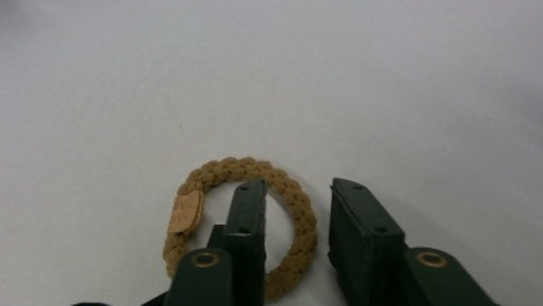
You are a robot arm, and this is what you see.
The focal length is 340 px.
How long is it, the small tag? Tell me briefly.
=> My estimate is 1.6 cm.
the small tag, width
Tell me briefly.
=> The small tag: about 1.1 cm.
